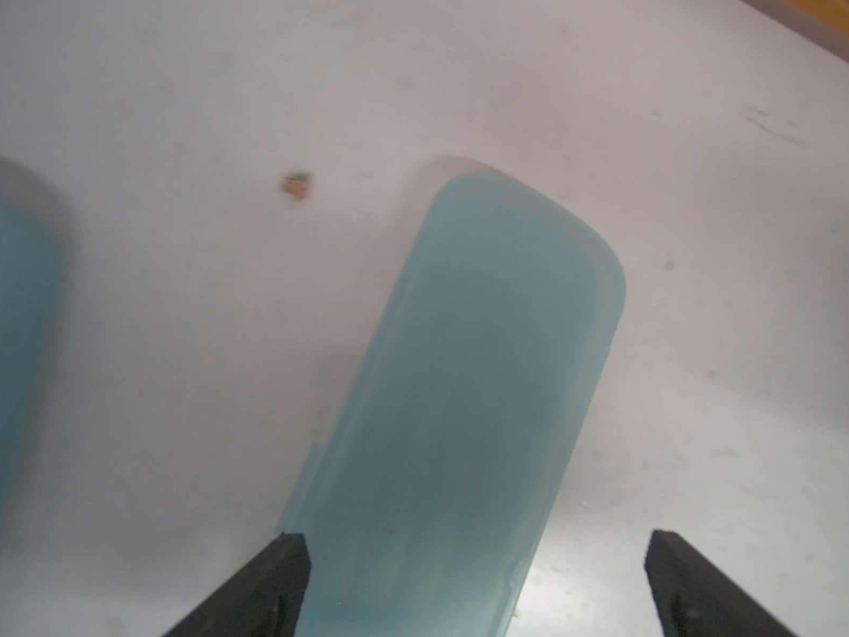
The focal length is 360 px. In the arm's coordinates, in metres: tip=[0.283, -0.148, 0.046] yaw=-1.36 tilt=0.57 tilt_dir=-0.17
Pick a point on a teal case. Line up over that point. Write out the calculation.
Teal case: pixel (424, 495)
Going straight down, the gripper lands at: (441, 500)
Offset right in the picture ~ -0.006 m
Offset up in the picture ~ 0.002 m
Picture right, in the arm's axes = (cos(yaw), sin(yaw)) = (cos(-1.36), sin(-1.36)) = (0.209, -0.978)
Picture up, in the arm's axes = (-sin(yaw), cos(yaw)) = (0.978, 0.209)
Move = offset right * picture right + offset up * picture up = -0.006 * (0.209, -0.978) + 0.002 * (0.978, 0.209) = (0.001, 0.006) m
Goal = tip + move = (0.283, -0.148) + (0.001, 0.006) = (0.284, -0.142) m
Length of the move = sqrt(0.001**2 + 0.006**2) = 0.006 m
Lined up already (within 0.02 m)? 0.006 < 0.02, so yes
